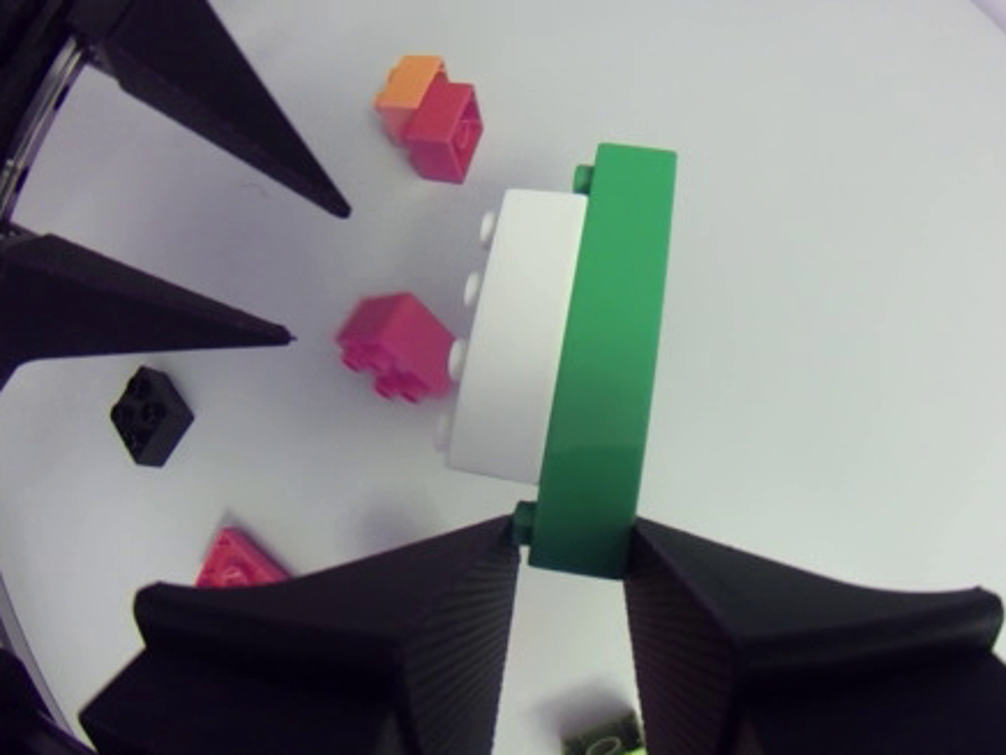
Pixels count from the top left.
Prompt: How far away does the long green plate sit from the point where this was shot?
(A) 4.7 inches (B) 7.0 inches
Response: (A)

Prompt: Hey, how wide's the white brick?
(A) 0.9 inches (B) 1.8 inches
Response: (A)

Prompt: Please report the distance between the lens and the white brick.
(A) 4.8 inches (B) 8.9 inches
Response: (A)

